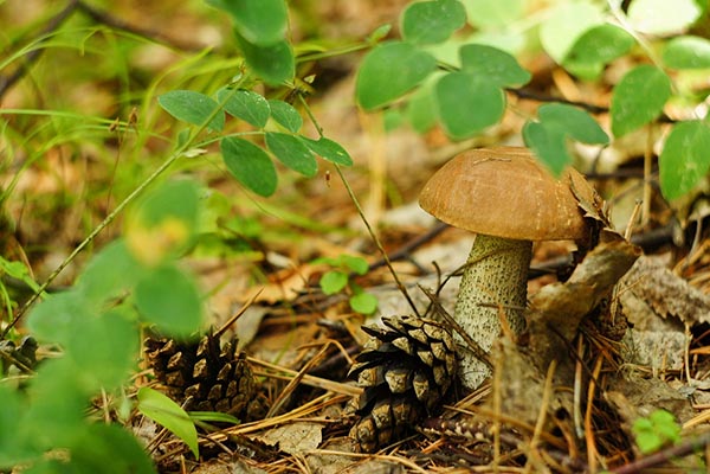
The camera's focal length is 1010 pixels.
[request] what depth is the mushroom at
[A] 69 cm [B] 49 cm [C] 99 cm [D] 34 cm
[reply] D
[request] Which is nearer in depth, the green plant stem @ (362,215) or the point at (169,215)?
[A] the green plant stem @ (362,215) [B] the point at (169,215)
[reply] B
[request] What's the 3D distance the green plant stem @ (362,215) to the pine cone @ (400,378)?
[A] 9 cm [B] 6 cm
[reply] B
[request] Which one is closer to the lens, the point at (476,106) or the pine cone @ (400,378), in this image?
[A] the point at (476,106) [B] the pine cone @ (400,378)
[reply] A
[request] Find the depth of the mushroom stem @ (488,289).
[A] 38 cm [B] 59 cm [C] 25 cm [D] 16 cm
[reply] A
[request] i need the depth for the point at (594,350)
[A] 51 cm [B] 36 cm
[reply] B
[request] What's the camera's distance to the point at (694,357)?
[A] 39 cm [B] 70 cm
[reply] A
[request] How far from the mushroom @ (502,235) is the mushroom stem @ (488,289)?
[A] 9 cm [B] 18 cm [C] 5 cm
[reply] C
